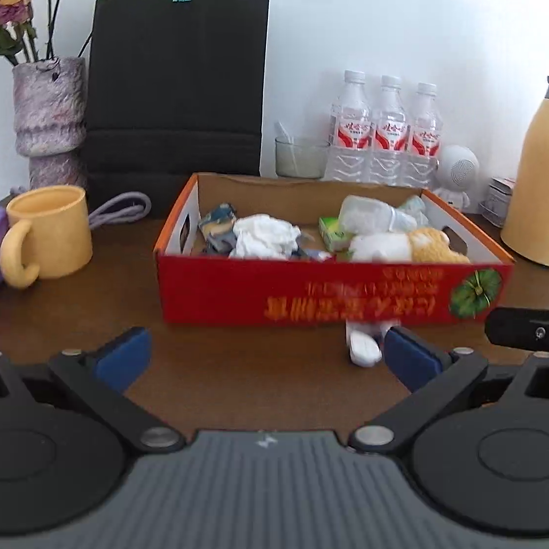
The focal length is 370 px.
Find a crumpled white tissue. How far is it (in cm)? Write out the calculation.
Location: (264, 234)
Endpoints: (235, 235), (298, 238)
Size in the image = √((298 - 235)² + (238 - 235)²) = 63 px
Physical size ≈ 6.7 cm
Depth = focal length × physical size / size in the image = 370 × 6.7 / 63 = 39.3 cm
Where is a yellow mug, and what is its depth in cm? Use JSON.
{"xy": [46, 234], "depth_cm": 32.8}
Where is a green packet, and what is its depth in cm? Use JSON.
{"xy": [331, 232], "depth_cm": 45.8}
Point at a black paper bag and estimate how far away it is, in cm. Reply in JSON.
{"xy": [176, 91], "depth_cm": 45.6}
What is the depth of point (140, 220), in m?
0.51
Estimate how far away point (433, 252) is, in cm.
34.7
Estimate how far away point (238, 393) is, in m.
0.24
